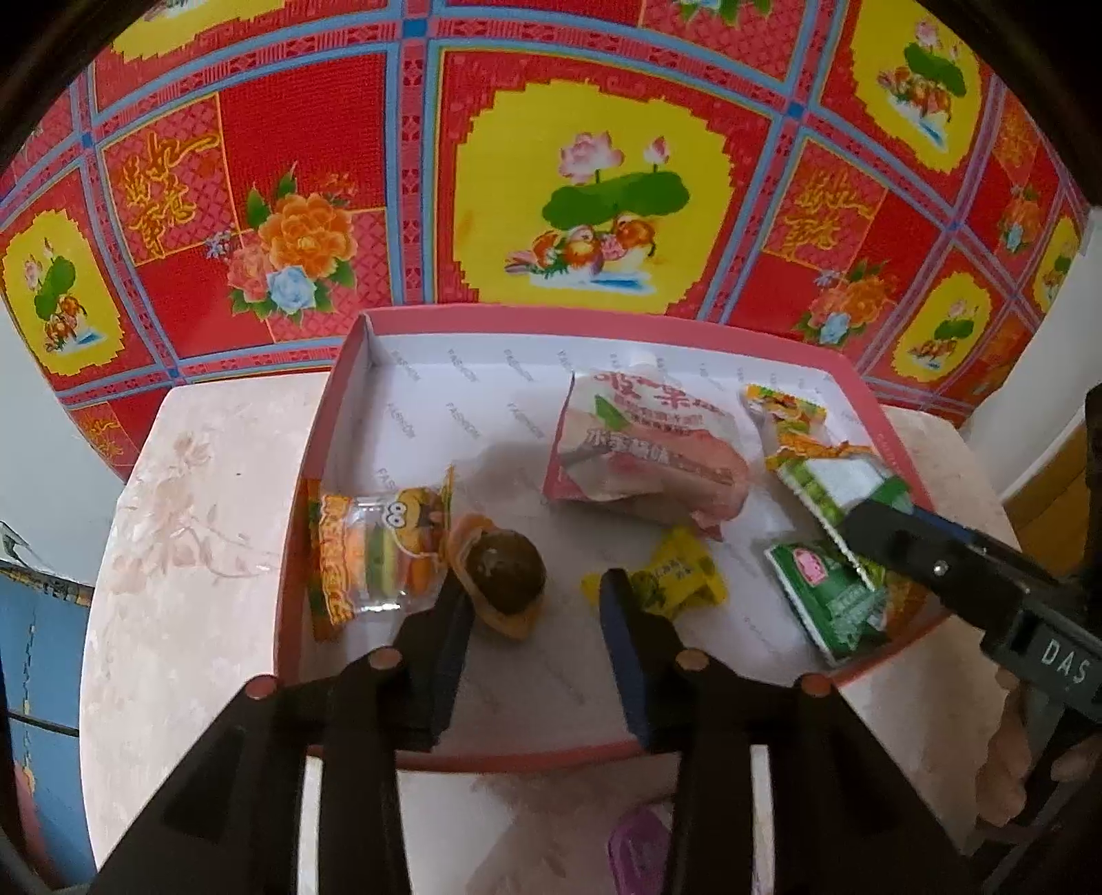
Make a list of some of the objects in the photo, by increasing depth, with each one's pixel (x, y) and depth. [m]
- brown round nut: [505, 565], 0.113 m
- burger gummy candy package: [381, 552], 0.116 m
- yellow wrapped candy: [681, 573], 0.128 m
- burger gummy candy package: [634, 442], 0.135 m

